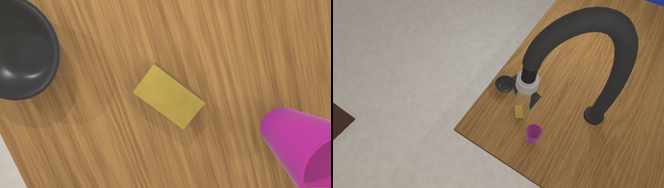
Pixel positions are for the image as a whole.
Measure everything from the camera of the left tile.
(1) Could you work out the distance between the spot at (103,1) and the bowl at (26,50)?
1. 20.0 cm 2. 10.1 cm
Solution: 2. 10.1 cm
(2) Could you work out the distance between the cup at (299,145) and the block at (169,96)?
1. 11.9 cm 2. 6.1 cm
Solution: 1. 11.9 cm
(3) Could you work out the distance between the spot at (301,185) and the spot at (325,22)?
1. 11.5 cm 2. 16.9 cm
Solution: 2. 16.9 cm
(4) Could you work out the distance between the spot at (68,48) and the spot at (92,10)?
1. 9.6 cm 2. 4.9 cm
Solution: 2. 4.9 cm
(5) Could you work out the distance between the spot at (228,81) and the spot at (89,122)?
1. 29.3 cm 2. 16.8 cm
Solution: 2. 16.8 cm
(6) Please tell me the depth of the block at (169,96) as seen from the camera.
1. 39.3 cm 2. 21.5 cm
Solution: 2. 21.5 cm
